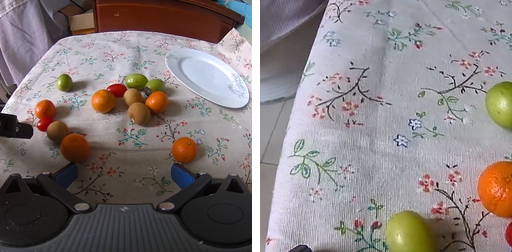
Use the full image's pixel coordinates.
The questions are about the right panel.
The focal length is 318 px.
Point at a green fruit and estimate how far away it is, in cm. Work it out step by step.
Pixel: (410, 234)
Edge pixels: (389, 251), (434, 233)
Apparent size = √((434 - 389)² + (251 - 233)²) = 48 px
Actual size ≈ 2.3 cm
Distance = focal length × actual size / apparent size = 318 × 2.3 / 48 = 15.2 cm
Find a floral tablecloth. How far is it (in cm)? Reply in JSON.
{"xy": [394, 19], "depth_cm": 25.5}
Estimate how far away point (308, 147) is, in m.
0.184
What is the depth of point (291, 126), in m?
0.198
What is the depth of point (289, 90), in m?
0.590
